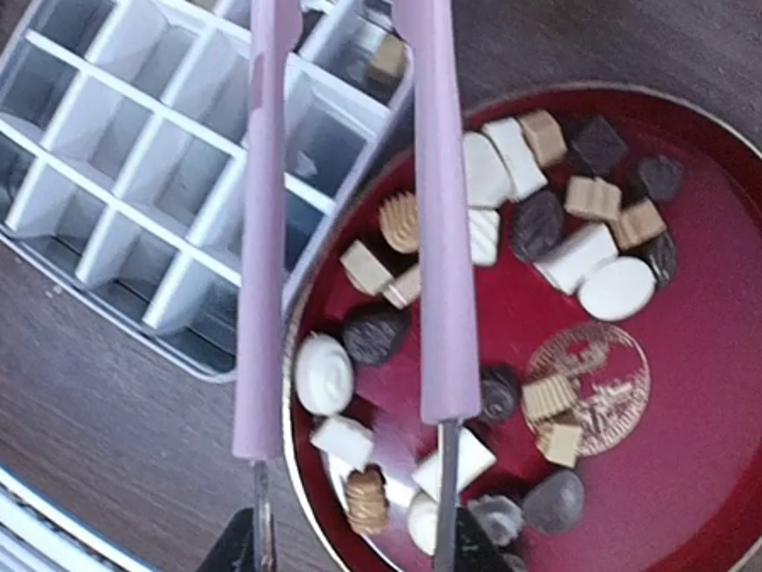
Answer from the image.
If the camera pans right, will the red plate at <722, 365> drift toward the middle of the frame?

yes

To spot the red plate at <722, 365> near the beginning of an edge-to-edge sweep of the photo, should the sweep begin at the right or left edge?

right

